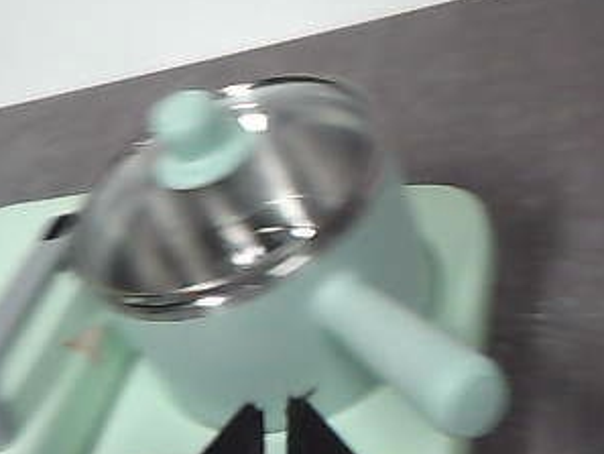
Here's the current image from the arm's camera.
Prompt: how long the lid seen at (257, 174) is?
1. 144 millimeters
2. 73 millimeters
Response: 1

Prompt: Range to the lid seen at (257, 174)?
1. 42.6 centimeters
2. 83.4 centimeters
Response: 1

